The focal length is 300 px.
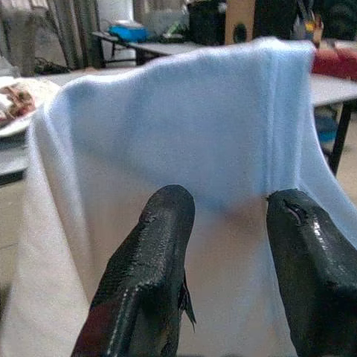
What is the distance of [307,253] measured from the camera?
64mm

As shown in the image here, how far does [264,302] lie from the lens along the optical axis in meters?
0.105

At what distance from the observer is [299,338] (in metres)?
0.064

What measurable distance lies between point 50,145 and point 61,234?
3.6 cm

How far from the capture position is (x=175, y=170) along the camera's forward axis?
109 millimetres

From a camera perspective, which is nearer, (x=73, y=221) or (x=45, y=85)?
(x=73, y=221)

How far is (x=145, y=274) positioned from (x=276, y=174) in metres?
0.056

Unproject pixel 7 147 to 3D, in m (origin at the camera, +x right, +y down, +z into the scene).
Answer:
(-0.278, -0.051, 0.523)

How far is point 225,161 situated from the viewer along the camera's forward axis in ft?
0.337

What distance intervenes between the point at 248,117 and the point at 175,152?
2.9 cm

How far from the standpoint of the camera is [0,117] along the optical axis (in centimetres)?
54.0

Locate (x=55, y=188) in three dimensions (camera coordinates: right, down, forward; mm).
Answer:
(-48, 4, 124)

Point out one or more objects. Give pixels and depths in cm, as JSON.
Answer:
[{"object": "white cloth", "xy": [186, 127], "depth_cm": 10.4}]

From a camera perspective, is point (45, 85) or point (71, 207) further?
point (45, 85)

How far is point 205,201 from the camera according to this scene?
108 mm

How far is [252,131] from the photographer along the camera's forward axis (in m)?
0.095

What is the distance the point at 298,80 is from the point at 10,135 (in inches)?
20.83
